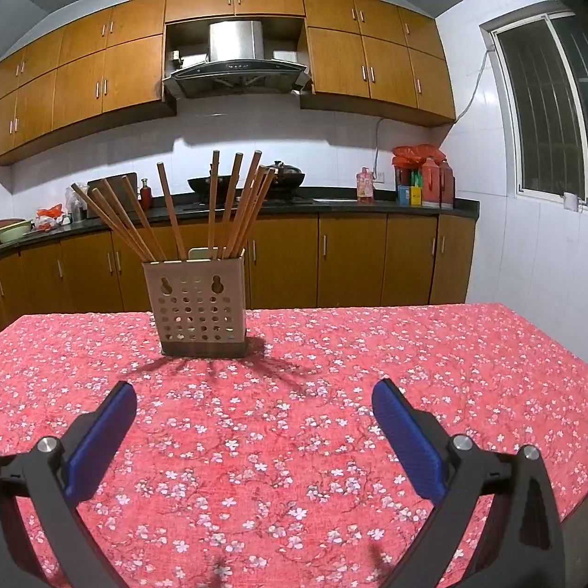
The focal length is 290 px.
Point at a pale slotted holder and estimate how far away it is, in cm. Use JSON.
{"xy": [198, 297], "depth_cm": 36.9}
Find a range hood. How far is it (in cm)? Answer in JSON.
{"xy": [236, 66], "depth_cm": 120.6}
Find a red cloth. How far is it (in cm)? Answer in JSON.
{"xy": [255, 481], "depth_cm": 21.2}
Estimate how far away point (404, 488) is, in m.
0.18
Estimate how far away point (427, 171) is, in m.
1.53
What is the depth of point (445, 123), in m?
1.50
